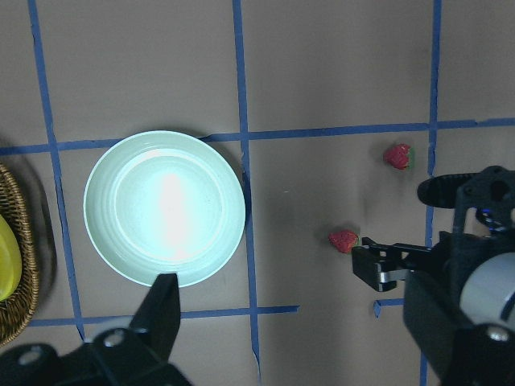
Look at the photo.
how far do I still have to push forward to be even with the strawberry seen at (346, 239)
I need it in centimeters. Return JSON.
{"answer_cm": 30.7}

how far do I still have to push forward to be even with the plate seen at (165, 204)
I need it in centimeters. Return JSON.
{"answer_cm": 31.3}

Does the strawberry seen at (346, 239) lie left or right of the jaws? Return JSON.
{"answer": "right"}

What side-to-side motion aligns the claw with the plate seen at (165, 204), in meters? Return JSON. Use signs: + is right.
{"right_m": -0.144}

